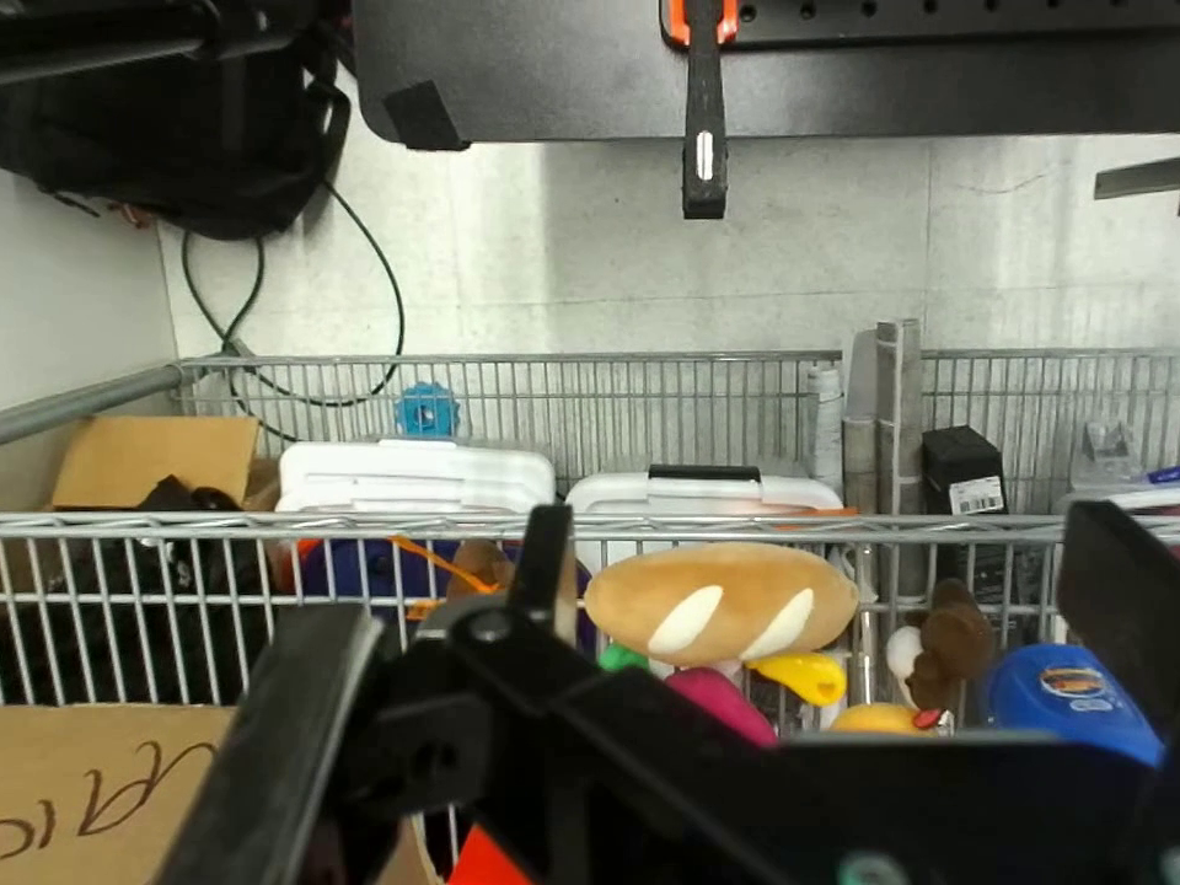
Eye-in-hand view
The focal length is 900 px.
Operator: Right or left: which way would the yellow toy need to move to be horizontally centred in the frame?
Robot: left
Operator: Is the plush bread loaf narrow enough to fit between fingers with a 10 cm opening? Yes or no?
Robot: Yes
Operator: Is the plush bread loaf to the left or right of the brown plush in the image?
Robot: left
